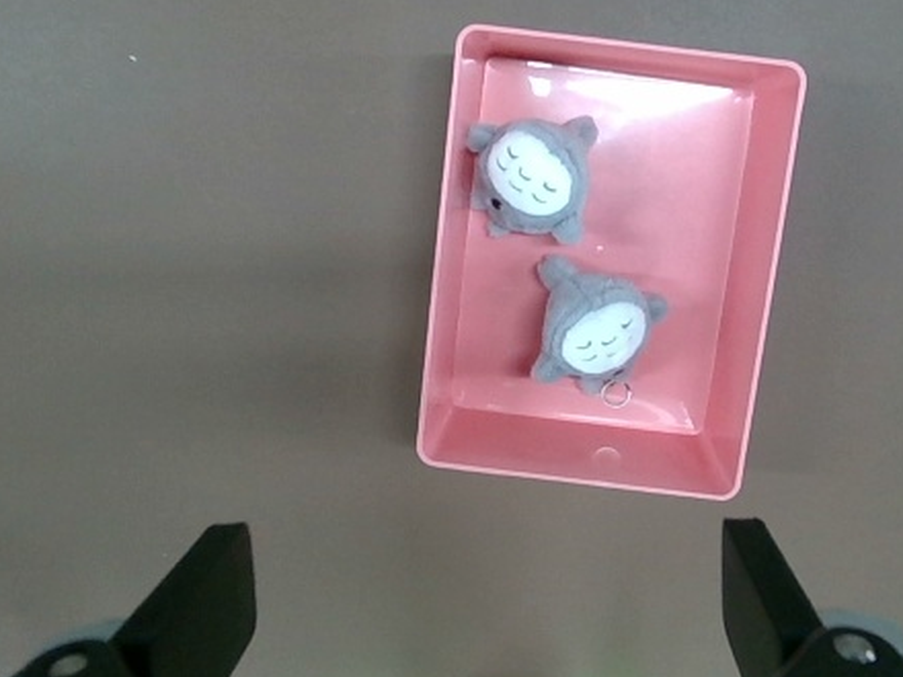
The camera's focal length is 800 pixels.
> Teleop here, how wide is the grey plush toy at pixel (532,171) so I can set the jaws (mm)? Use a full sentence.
The span of the grey plush toy at pixel (532,171) from edge to edge is 86 mm.
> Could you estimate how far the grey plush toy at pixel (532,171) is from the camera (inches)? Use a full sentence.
The grey plush toy at pixel (532,171) sits 23 in from the camera.
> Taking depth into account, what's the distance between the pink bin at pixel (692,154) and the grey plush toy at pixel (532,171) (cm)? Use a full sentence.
Measured point to point, the pink bin at pixel (692,154) and the grey plush toy at pixel (532,171) are 15 cm apart.
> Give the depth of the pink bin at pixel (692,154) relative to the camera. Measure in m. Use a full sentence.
Relative to the camera, the pink bin at pixel (692,154) sits at a depth of 0.65 m.
